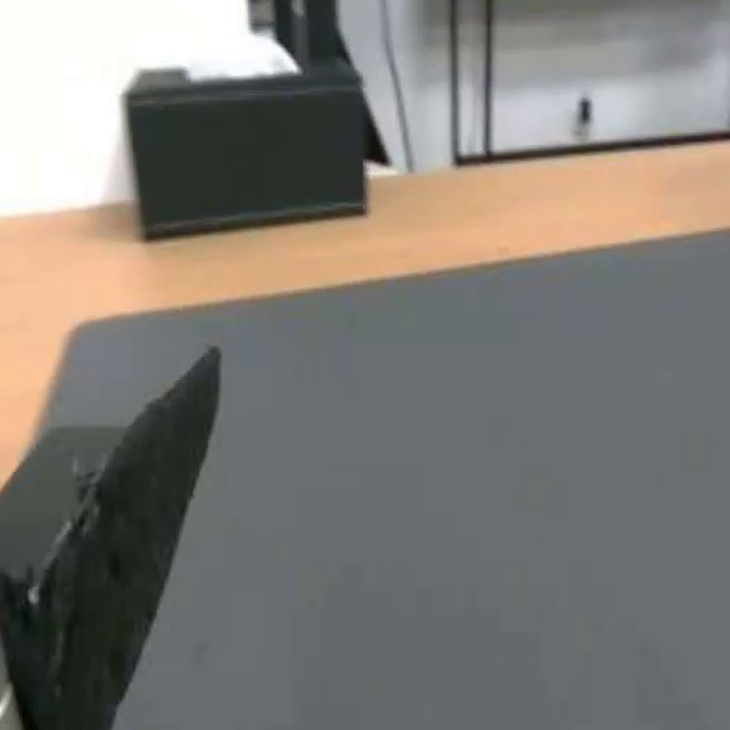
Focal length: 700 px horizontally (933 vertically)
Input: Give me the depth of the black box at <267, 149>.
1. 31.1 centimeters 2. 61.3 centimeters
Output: 2
